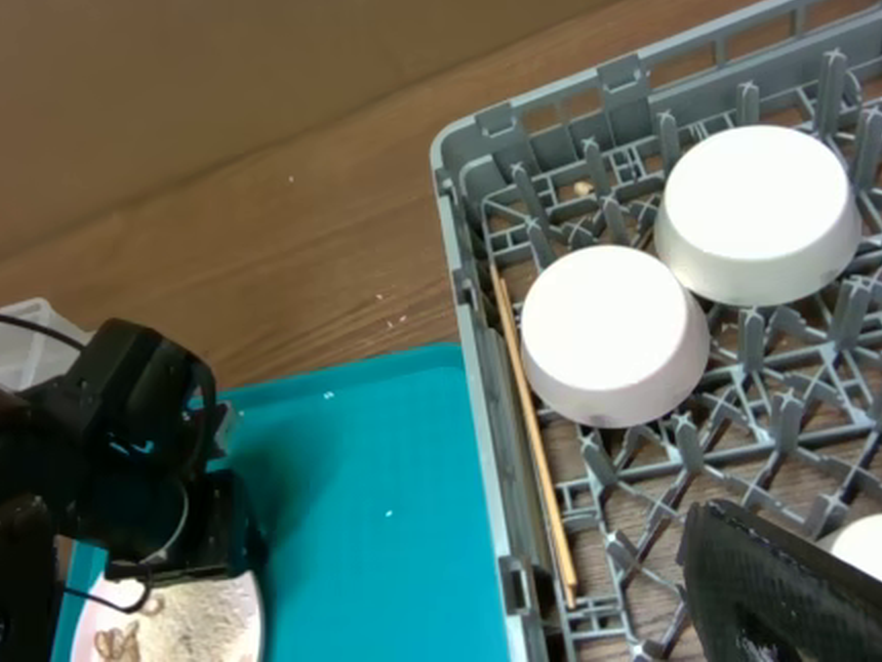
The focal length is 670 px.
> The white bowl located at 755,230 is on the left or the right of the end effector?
Right
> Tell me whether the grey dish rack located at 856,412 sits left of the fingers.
No
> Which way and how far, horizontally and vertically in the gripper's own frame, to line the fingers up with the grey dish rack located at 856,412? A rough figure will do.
28 cm to the right, 15 cm down
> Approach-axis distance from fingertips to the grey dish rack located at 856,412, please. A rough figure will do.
25 cm
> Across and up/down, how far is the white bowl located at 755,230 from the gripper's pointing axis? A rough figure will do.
22 cm to the right, 6 cm down
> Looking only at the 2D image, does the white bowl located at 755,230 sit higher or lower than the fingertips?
Higher
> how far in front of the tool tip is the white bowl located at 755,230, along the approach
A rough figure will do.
30 cm
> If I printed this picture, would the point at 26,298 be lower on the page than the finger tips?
No
